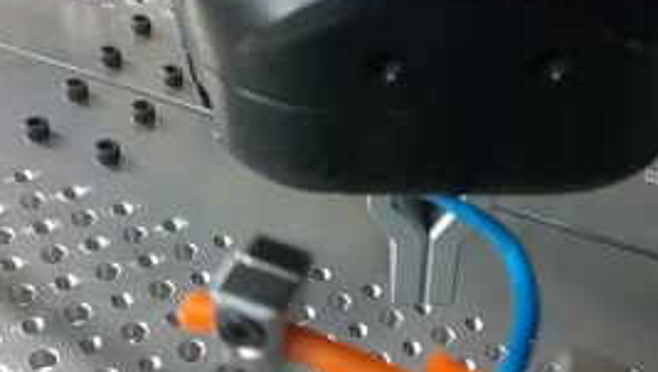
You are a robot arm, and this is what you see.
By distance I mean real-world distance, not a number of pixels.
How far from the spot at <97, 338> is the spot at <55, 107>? 0.12 metres
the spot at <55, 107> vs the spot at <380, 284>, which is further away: the spot at <55, 107>
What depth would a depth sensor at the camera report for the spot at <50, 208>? 0.29 metres
